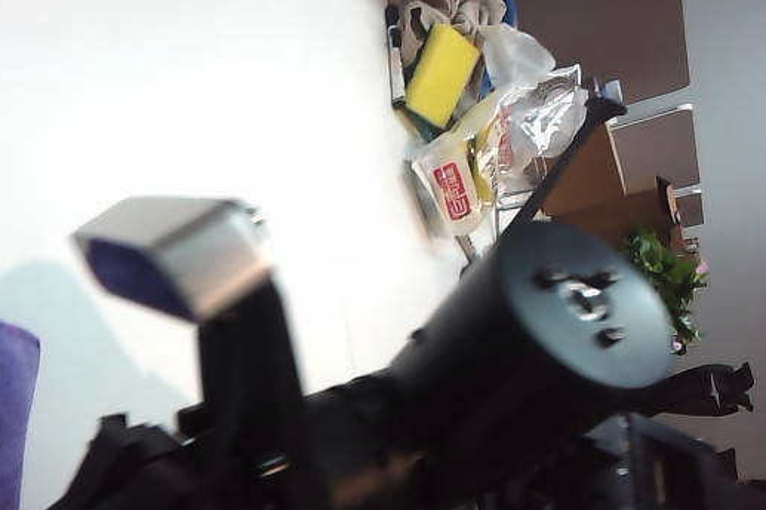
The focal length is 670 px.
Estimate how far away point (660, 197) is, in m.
1.50
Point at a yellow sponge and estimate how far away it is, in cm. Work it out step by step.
Pixel: (443, 73)
Endpoints: (424, 119), (459, 33)
Span in the image = sqrt((459 - 424)**2 + (119 - 33)**2) = 93 px
Physical span ~ 10.8 cm
Depth = focal length * physical span / span in the image = 670 * 10.8 / 93 = 77.8 cm
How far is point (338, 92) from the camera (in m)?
0.69
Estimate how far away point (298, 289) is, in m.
0.55
